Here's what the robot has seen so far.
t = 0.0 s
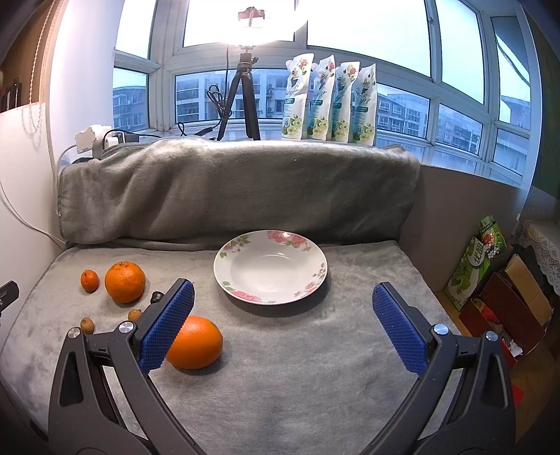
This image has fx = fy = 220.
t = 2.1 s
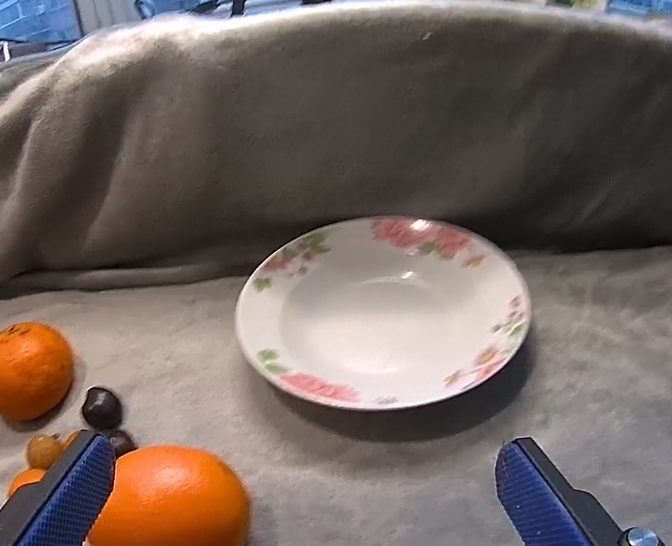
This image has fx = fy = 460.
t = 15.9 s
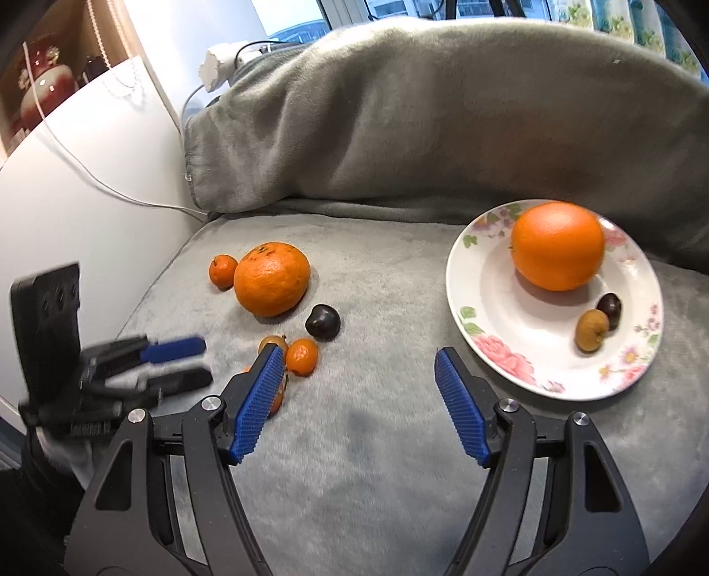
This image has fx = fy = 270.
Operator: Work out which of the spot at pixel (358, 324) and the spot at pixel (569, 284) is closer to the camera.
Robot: The spot at pixel (569, 284).
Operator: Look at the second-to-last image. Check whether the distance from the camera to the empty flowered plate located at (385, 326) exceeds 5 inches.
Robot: Yes.
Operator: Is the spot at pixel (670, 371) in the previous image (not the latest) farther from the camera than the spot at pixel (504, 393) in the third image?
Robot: Yes.
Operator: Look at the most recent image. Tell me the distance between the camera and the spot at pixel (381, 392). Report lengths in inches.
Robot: Around 6.8 inches.
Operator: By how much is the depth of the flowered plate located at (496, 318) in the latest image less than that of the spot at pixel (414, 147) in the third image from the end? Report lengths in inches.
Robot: 37.9 inches.
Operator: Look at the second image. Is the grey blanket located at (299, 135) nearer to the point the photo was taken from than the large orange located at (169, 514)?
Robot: No.
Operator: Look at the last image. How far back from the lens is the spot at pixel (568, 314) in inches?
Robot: Around 6.2 inches.
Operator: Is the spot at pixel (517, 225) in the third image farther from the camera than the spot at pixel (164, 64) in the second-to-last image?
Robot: No.
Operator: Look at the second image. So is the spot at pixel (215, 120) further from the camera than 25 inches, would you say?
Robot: No.
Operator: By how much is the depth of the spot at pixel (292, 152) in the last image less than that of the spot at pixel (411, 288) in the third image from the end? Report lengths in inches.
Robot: 1.6 inches.
